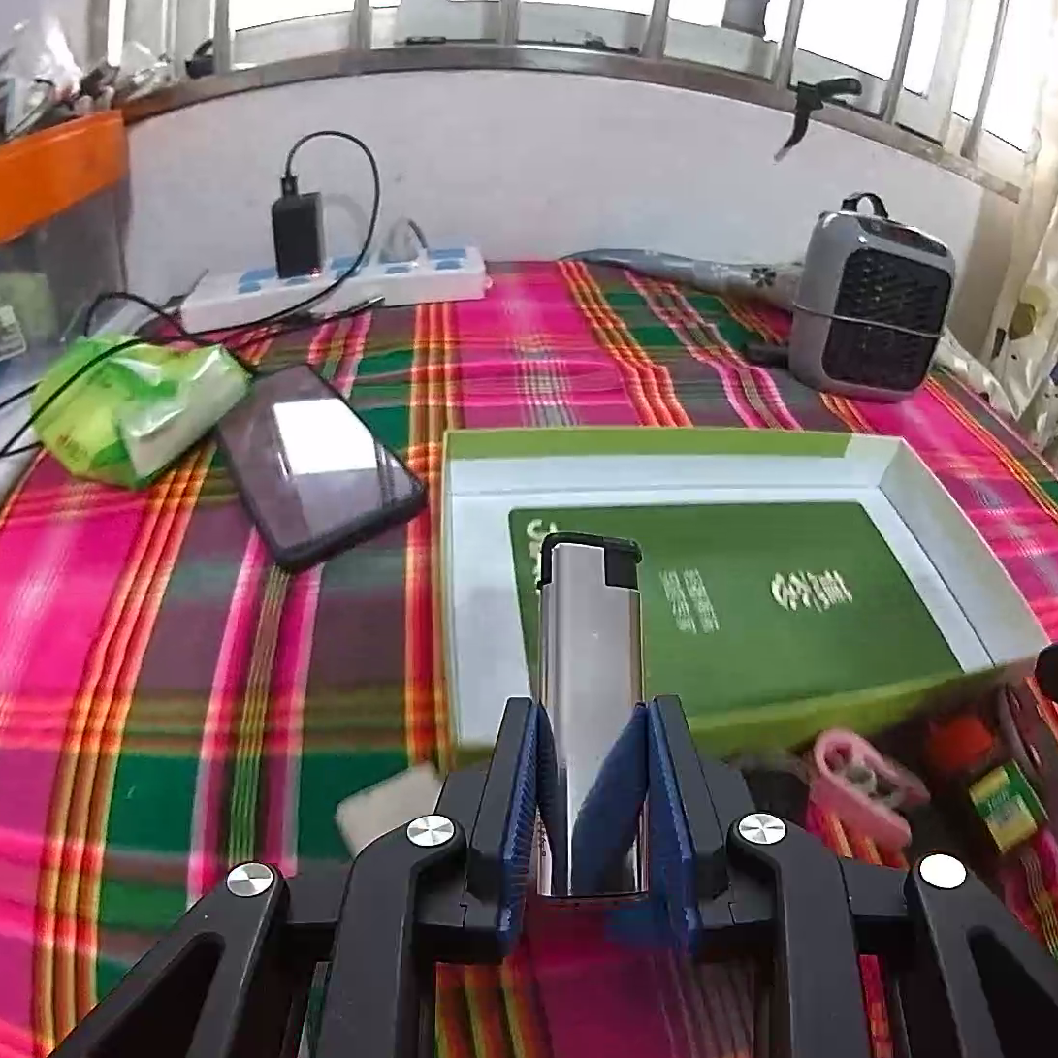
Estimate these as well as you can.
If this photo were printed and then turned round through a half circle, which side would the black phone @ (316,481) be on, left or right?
Right

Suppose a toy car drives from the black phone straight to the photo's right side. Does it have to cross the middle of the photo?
Yes

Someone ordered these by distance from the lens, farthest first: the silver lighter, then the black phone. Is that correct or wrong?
Wrong

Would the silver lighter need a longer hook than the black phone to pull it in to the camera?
No

